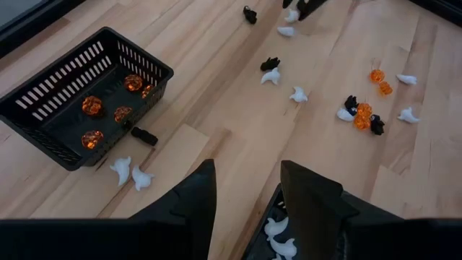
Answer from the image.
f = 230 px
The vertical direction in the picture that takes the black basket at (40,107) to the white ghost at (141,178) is down.
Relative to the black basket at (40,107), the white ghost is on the right in the image.
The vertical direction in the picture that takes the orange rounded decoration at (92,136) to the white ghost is down.
